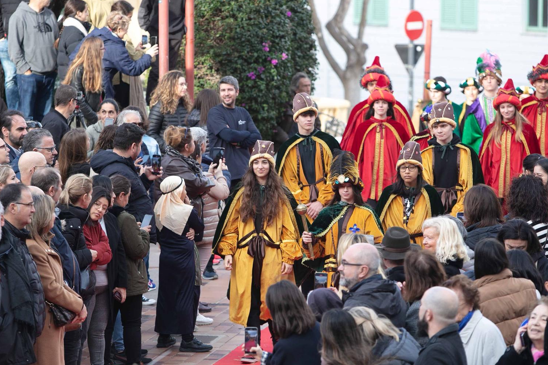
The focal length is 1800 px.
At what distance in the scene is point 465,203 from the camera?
13743 mm

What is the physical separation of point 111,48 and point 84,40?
1.19 metres

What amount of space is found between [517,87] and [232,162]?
13.5 feet

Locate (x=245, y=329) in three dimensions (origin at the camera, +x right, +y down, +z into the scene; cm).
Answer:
(-17, 88, 1077)

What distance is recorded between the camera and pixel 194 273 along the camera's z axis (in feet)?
51.7

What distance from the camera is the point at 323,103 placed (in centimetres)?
3588

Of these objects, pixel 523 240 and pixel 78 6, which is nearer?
pixel 523 240

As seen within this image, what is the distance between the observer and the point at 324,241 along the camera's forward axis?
1526cm

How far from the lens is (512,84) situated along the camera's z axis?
2084 cm

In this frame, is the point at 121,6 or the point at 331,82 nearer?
the point at 121,6

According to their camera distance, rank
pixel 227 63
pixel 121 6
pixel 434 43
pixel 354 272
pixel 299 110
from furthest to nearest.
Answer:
pixel 434 43, pixel 227 63, pixel 121 6, pixel 299 110, pixel 354 272

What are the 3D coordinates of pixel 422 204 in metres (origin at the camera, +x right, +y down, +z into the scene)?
(1.28, 0.19, 15.47)

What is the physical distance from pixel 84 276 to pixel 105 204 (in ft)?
1.99

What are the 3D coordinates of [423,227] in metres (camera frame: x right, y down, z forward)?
(1.06, 0.32, 12.78)

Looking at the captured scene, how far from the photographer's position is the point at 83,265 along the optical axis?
12.8 metres

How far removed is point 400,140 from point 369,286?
855cm

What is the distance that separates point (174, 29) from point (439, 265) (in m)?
15.4

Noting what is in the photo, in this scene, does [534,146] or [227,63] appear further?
[227,63]

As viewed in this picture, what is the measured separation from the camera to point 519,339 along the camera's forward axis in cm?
974

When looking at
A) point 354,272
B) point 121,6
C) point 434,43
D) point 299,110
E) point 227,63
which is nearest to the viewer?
point 354,272

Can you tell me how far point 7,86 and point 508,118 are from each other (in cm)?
643

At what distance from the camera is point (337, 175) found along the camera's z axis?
15.1 metres

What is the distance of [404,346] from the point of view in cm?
968
